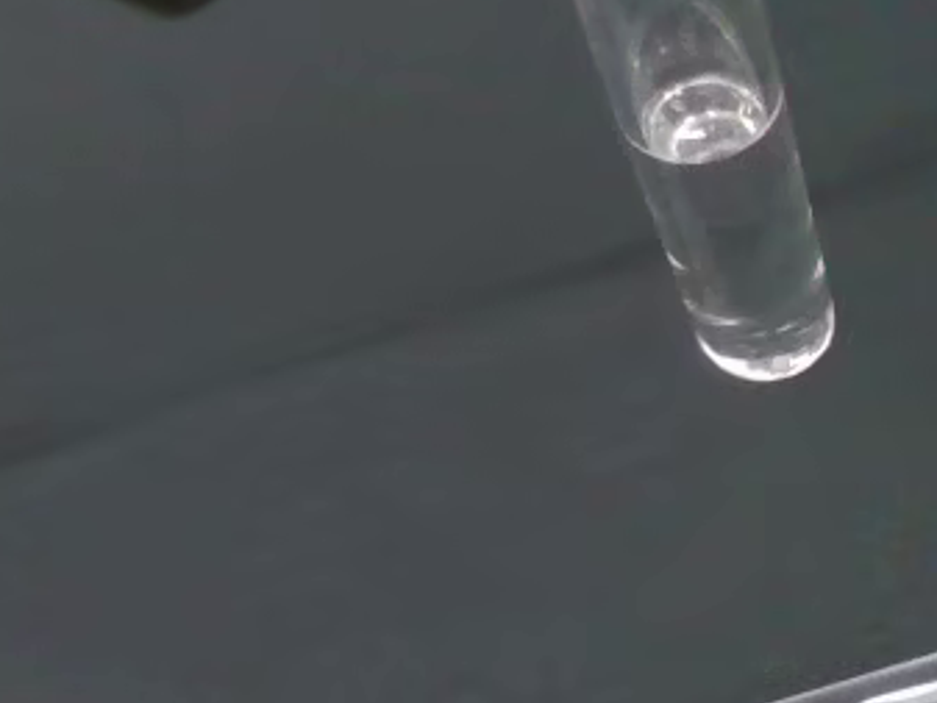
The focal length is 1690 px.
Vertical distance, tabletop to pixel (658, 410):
0 millimeters
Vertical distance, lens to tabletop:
368 millimeters
